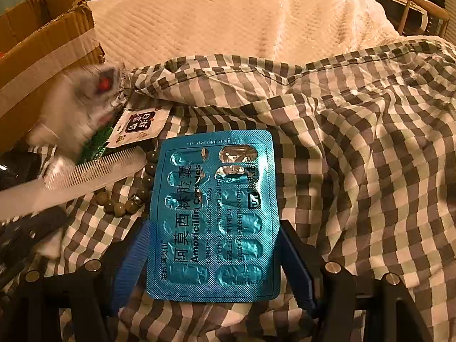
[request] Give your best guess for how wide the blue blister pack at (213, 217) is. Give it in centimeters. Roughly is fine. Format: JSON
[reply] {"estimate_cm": 7}
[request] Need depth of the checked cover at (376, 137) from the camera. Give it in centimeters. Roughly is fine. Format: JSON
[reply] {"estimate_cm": 12}
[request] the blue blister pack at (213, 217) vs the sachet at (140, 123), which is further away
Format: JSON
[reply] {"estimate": "sachet"}
